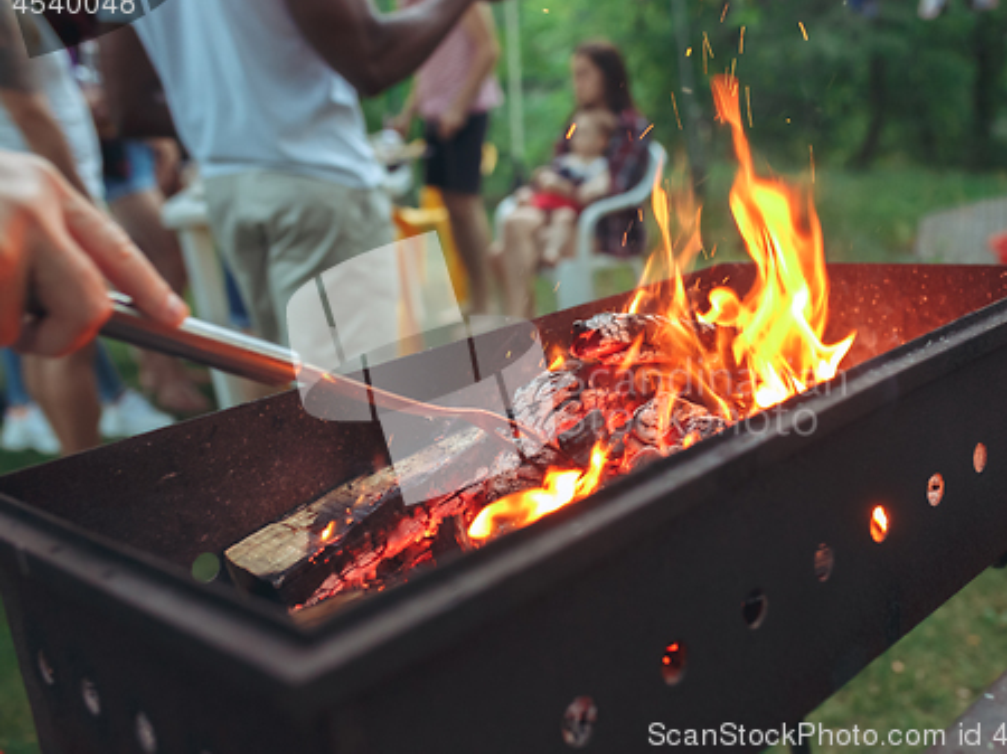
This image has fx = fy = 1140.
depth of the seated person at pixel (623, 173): 4.04 m
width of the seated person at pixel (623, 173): 0.39 m
